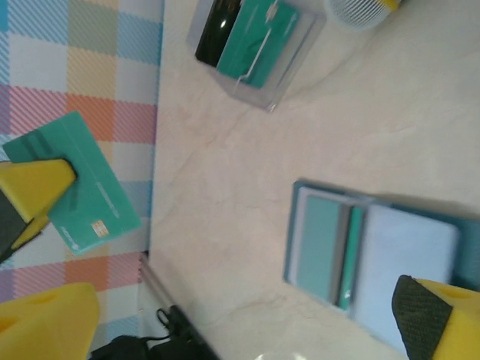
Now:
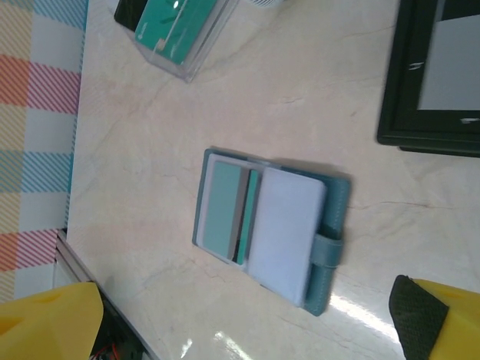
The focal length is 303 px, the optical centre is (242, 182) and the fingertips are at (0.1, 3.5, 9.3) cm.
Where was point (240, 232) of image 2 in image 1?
[342, 273]
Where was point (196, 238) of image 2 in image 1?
[289, 275]
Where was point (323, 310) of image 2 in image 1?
out of view
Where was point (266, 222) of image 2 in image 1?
[376, 267]
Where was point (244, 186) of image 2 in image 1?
[345, 224]
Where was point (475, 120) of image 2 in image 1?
out of view
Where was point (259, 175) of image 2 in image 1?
[364, 213]
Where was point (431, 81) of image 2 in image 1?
out of view
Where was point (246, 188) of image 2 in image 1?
[348, 226]
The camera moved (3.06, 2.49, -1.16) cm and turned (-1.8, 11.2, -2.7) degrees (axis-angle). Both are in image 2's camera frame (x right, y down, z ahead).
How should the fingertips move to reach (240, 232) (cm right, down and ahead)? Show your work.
In image 1: (342, 273)
Lens distortion: small
Corrected for the turn = (342, 273) rotated by (1.8, -11.2, 2.7) degrees = (275, 262)
Disparity in x = 275 - 240 = 35 px
Pixels from centre = 275 - 242 = 33 px
Depth = (focal length × move right - pixels from centre × move ahead) / disparity = (303 × 3.06 - 33 × (-1.16)) / 35 = (927.18 - (-38.28)) / 35 = 965.46 / 35 = 27.6 cm
Right of the camera = (x - centre x) × depth / focal length = (240 - 242) × 27.6 / 303 = -0.2 cm
Down from the camera = (y - centre y) × depth / focal length = (232 - 182) × 27.6 / 303 = 4.6 cm
From the fingertips = (right, down, depth) - fingertips = (-0.2, 4.6, 27.6) - (0.1, 3.5, 9.3) = (-0.3, 1.1, 18.3) cm
Between the fingers? no
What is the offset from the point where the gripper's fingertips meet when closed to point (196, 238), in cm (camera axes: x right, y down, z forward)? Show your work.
In image 1: (289, 275)
Lens distortion: small
Corrected for the turn = (289, 275) rotated by (1.8, -11.2, 2.7) degrees = (225, 265)
Disparity in x = 225 - 196 = 29 px
Pixels from centre = 225 - 242 = -17 px
Depth = (focal length × move right - pixels from centre × move ahead) / disparity = (303 × 3.06 - (-17) × (-1.16)) / 29 = (927.18 - 19.72) / 29 = 907.46 / 29 = 31.3 cm
Right of the camera = (x - centre x) × depth / focal length = (196 - 242) × 31.3 / 303 = -4.8 cm
Down from the camera = (y - centre y) × depth / focal length = (238 - 182) × 31.3 / 303 = 5.8 cm
From the fingertips = (right, down, depth) - fingertips = (-4.8, 5.8, 31.3) - (0.1, 3.5, 9.3) = (-4.9, 2.3, 22.0) cm
Between the fingers? no
